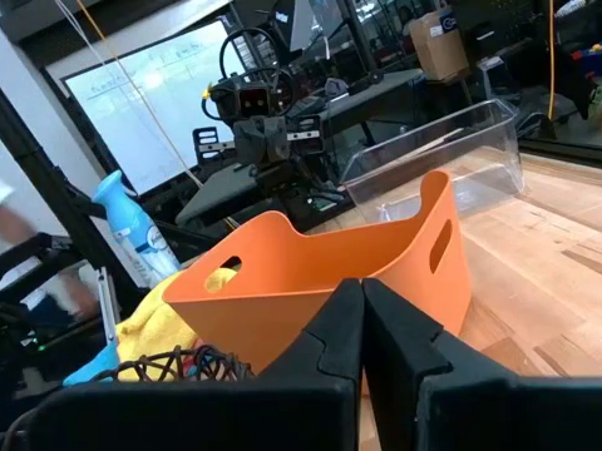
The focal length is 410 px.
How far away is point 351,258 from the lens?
1.572ft

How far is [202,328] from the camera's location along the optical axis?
1.229 feet

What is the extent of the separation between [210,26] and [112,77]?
84.1 centimetres

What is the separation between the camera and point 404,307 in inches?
3.31

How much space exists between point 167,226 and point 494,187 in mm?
570

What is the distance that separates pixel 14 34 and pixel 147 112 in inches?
45.71

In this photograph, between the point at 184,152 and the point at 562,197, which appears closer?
the point at 562,197

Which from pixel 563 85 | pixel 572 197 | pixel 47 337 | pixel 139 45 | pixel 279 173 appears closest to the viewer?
pixel 572 197

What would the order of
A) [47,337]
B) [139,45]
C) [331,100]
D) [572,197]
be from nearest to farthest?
[572,197] → [47,337] → [331,100] → [139,45]

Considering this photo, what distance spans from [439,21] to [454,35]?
0.127 m

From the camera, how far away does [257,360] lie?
1.175 feet

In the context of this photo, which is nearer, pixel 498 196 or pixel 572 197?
pixel 572 197

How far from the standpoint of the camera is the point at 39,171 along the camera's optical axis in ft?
2.390

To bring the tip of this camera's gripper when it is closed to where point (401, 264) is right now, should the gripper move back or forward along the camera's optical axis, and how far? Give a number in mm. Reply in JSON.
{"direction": "forward", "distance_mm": 148}

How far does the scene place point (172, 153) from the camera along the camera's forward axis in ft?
10.889

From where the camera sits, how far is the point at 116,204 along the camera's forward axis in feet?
2.086

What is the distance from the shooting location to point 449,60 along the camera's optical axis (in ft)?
8.334

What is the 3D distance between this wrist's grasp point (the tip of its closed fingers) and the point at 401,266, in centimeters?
15.5

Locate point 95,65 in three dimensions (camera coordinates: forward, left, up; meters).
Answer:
(3.156, 1.547, 1.210)

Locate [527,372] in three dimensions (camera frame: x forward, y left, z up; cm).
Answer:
(28.0, -16.3, -10.6)

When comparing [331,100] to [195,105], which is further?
[195,105]

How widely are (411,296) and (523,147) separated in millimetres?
495

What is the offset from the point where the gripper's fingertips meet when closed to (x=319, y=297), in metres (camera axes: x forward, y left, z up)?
(0.158, 0.005, -0.028)

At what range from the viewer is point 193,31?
3.196 meters

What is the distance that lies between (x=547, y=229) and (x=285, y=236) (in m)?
0.302

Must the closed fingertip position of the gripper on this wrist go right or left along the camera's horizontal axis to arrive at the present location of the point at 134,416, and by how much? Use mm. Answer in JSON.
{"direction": "left", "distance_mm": 32}

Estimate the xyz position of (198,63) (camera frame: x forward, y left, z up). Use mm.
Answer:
(3218, 792, 1267)
